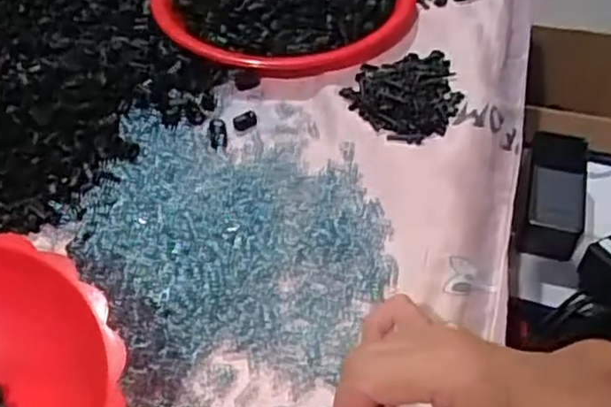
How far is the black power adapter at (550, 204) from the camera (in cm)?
71.8
